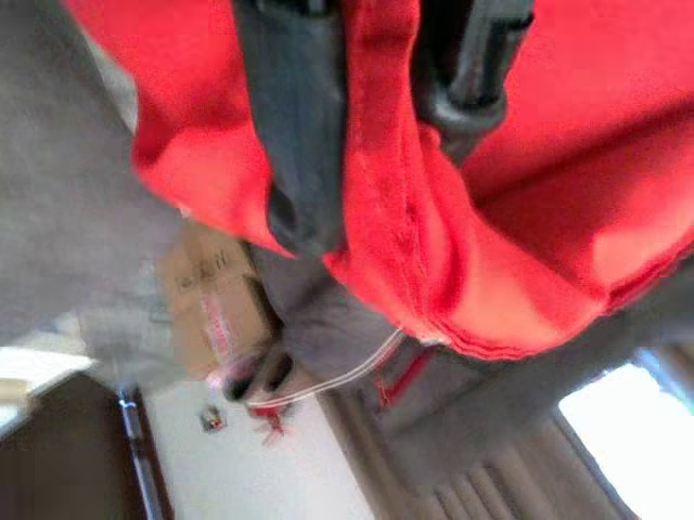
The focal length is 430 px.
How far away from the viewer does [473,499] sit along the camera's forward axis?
139.9cm

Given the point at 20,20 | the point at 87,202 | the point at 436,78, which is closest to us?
the point at 436,78

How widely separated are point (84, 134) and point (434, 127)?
29.7cm

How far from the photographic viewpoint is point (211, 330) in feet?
3.472

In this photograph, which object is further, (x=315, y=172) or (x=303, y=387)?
(x=303, y=387)

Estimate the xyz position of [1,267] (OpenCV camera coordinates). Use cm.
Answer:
(-23.9, 0.5, 29.0)

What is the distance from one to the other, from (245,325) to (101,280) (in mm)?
708

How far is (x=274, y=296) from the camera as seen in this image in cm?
89.3

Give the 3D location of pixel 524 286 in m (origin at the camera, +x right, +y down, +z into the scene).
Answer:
(0.033, 0.005, 0.080)

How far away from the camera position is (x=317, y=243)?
0.076 meters

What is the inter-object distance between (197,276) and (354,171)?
3.676ft

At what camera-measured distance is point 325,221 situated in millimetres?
71

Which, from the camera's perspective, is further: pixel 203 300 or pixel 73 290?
pixel 203 300

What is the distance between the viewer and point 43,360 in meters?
0.843

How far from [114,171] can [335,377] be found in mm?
803

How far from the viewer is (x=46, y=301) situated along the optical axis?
0.338 meters

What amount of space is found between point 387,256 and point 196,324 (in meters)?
1.087

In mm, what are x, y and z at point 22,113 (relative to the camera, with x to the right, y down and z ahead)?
(-195, -88, 252)

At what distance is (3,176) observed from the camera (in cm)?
25.8

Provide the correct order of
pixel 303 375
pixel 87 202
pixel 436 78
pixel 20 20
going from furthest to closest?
pixel 303 375
pixel 87 202
pixel 20 20
pixel 436 78

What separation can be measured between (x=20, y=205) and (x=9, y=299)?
0.089m

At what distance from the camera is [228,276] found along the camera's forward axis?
1096mm

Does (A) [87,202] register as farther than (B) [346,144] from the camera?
Yes
